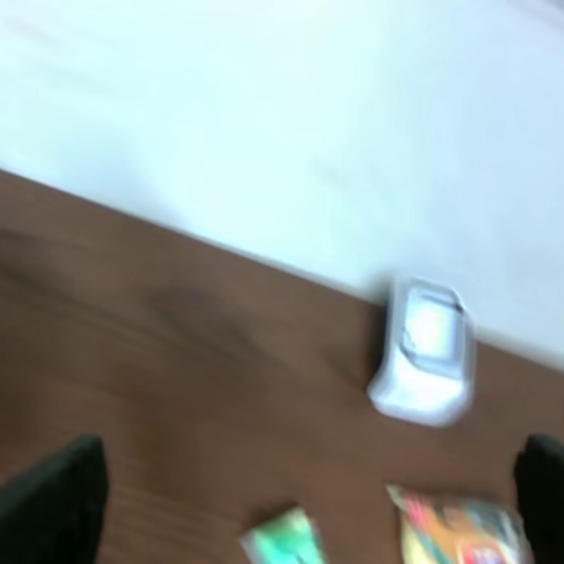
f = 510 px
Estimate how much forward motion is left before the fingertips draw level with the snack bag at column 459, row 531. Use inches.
Looks like 8.3 inches.
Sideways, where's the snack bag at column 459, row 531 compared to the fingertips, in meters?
Looks like 0.123 meters to the right.
